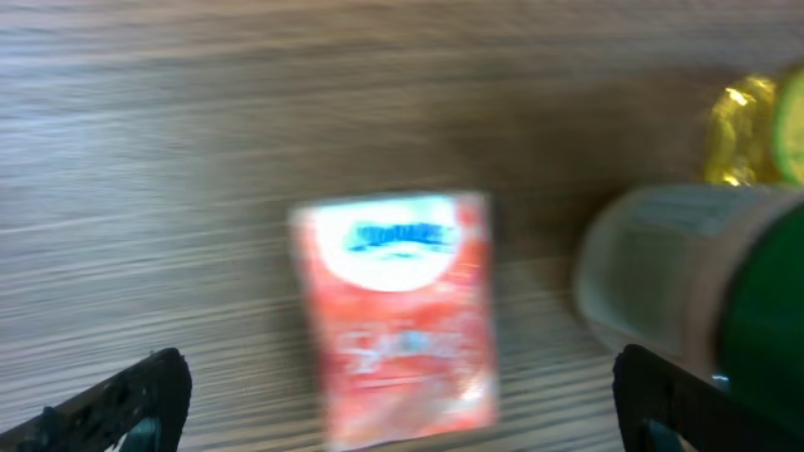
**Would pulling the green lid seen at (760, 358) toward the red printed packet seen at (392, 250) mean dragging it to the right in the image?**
no

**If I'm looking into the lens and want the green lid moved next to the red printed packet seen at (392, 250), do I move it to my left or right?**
right

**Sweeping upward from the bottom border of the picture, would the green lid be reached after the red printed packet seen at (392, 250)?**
no

